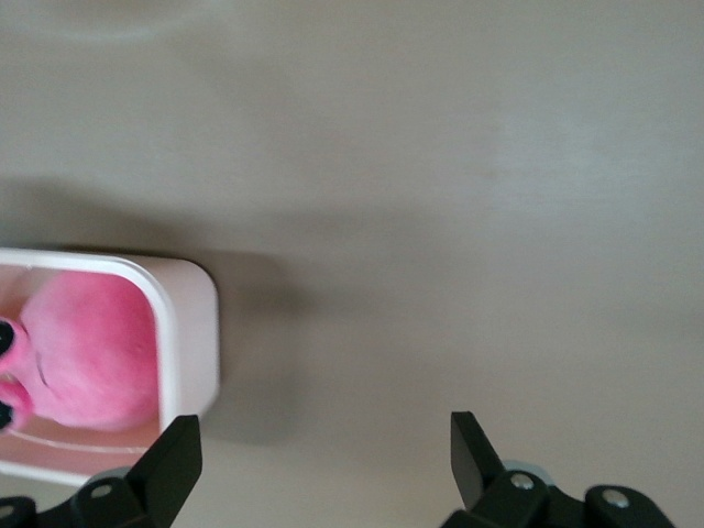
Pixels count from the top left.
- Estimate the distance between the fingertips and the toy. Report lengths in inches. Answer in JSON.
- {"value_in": 14.9}
